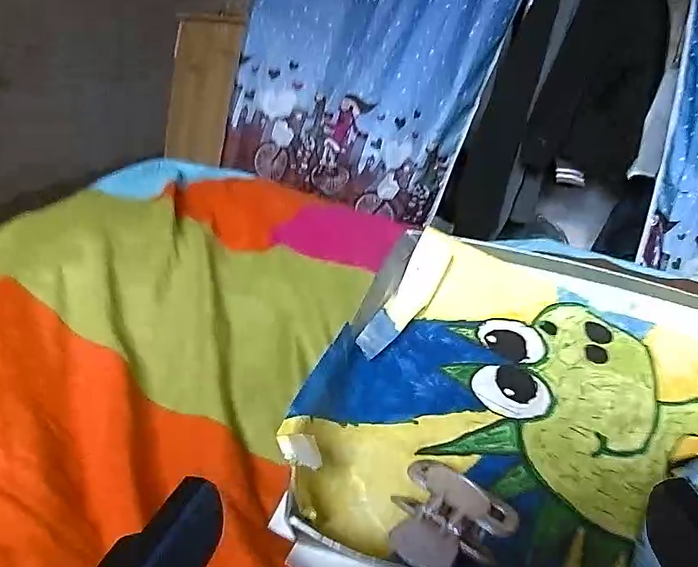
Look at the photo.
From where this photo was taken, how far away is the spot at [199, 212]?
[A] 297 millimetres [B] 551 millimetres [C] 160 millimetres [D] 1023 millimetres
B
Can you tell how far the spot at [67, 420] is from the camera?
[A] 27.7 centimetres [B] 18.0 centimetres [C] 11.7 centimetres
A
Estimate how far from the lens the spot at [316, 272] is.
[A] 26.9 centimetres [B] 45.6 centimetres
B
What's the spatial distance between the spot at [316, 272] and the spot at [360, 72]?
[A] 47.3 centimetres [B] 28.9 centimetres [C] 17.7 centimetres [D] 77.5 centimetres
D
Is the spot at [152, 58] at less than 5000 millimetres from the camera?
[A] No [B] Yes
B
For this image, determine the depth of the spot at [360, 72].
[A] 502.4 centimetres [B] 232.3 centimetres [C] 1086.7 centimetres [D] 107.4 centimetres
D
